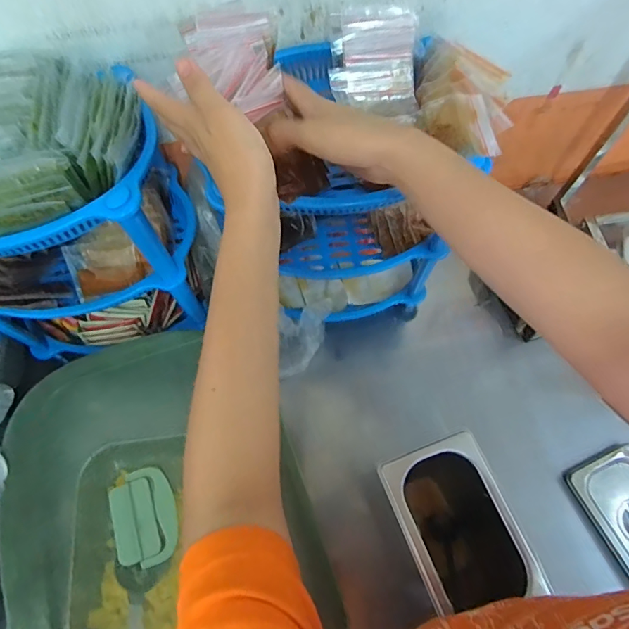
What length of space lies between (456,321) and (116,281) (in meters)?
0.473

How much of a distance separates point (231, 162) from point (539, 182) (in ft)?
2.075

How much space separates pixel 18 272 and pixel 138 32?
0.991ft

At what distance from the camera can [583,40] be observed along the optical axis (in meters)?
0.530

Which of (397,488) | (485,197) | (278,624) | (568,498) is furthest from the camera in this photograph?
(568,498)

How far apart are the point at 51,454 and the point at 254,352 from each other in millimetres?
365

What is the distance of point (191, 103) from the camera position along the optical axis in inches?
12.71

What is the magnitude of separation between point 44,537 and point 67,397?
0.156 meters

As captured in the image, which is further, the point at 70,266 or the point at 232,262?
the point at 70,266

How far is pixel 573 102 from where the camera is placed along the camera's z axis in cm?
61.6

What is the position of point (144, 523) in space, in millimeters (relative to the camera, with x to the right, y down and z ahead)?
(-168, 207, 442)

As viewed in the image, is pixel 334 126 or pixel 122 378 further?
pixel 122 378

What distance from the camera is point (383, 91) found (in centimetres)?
43.9

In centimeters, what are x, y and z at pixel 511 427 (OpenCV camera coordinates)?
(27.1, 15.6, 61.4)

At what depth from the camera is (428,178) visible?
1.068ft

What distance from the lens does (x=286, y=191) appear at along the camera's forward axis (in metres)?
0.388

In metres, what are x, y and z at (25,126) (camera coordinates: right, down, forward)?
(-0.251, -0.163, 0.389)

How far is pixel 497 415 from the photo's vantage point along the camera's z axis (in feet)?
2.031

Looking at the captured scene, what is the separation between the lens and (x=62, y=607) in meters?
0.498

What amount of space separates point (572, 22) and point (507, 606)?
60.1 cm

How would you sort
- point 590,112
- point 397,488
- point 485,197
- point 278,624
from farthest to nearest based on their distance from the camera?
point 590,112 → point 397,488 → point 485,197 → point 278,624

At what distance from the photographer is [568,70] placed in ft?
1.856

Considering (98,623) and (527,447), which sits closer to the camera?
(98,623)
